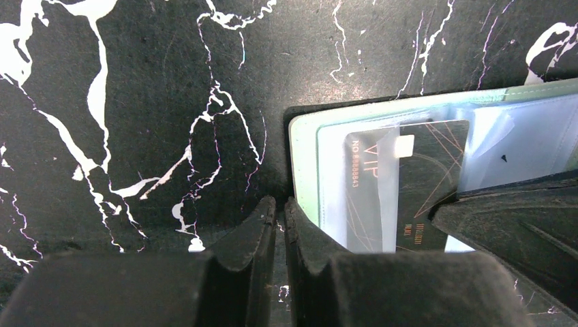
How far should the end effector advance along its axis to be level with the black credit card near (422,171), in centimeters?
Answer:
About 0.8 cm along the axis.
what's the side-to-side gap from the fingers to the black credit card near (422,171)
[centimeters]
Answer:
Looks like 7.1 cm right.
